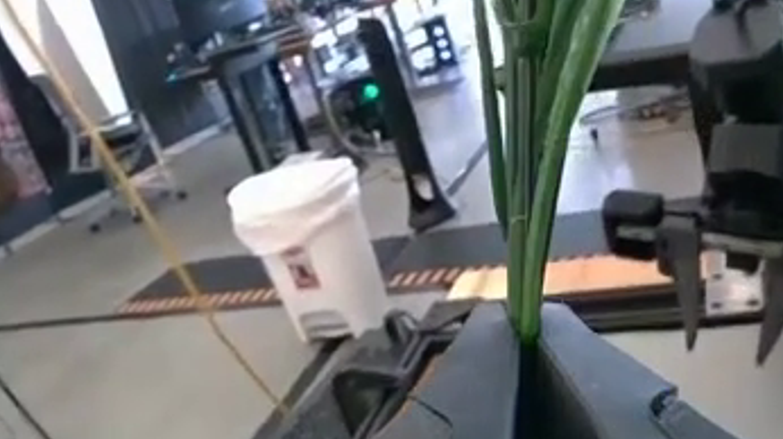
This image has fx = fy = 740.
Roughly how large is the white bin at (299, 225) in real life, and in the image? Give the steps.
Physical size ≈ 65.0 cm
Opposite edges: (286, 164), (329, 337)
Size in the image = √((329 − 286)² + (337 − 164)²) = 178 px
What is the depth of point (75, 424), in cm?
265.8
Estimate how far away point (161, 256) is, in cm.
406.7
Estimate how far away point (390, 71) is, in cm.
330.3
